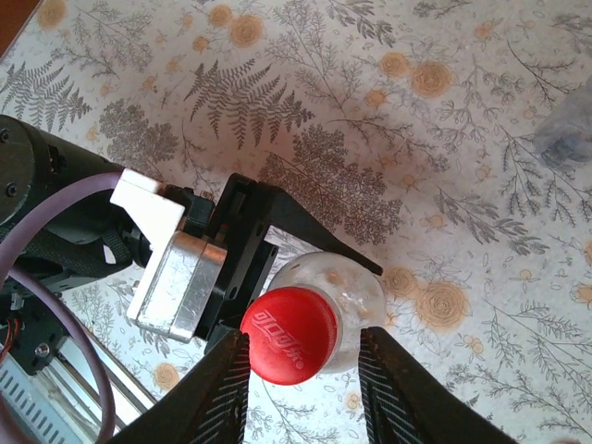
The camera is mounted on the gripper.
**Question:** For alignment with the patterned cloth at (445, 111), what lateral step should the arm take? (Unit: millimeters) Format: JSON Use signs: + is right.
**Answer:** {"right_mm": 142}

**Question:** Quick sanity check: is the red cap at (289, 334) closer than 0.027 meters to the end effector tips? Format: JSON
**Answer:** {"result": true}

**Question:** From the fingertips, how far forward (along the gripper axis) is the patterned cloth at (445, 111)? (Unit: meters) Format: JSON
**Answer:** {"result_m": 0.292}

